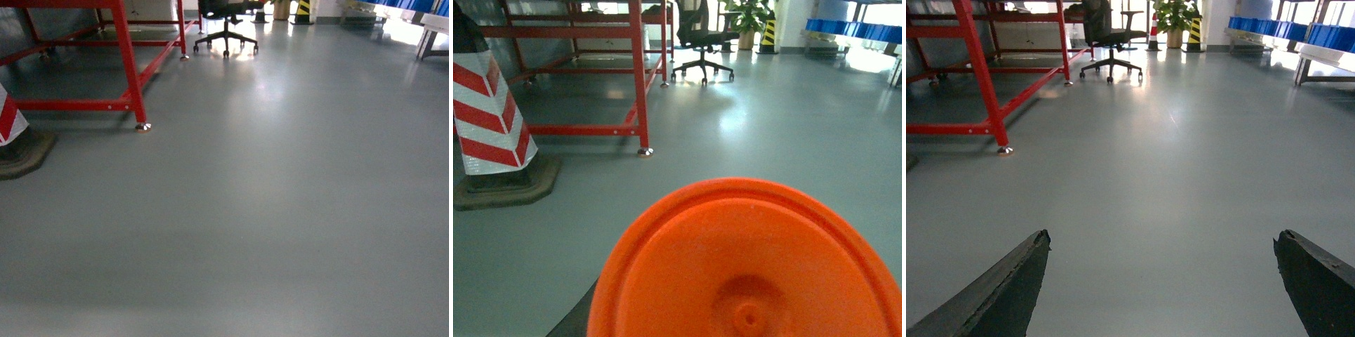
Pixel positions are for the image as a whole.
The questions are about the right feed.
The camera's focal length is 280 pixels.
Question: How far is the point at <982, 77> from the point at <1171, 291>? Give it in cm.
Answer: 117.1 cm

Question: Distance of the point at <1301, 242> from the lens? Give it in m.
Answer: 0.087 m

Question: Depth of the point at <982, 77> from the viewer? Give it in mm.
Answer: 1232 mm

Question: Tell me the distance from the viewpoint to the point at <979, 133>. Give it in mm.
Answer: 1385 mm

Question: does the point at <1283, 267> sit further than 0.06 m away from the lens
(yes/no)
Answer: yes

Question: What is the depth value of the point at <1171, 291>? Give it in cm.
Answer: 76.0 cm

